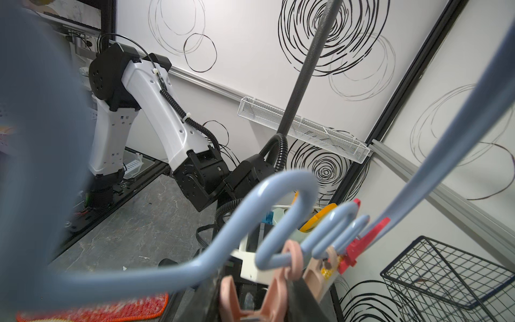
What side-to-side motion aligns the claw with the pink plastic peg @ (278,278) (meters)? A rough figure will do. 0.01 to the right
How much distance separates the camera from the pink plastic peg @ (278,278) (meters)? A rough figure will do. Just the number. 0.07
